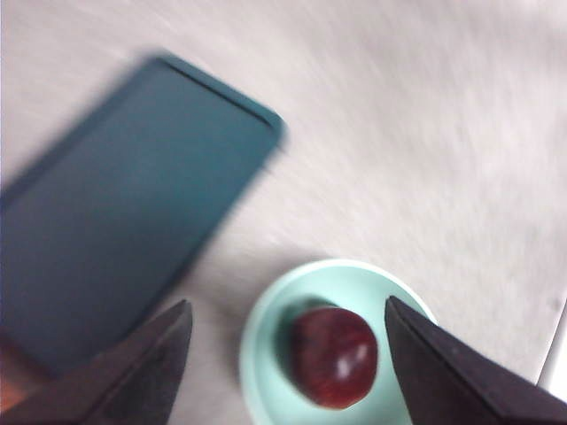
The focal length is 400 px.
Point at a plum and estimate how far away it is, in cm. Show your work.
Pixel: (336, 356)
Edges: (290, 358), (376, 358)
Apparent span = 376 − 290 = 86 px
Actual span ≈ 5.2 cm
Distance = focal length × actual span ÷ apparent span = 400 × 5.2 ÷ 86 = 24.2 cm
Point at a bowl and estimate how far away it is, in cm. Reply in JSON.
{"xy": [262, 354], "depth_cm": 27.0}
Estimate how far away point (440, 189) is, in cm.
35.1
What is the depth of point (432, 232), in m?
0.333
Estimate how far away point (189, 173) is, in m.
0.340
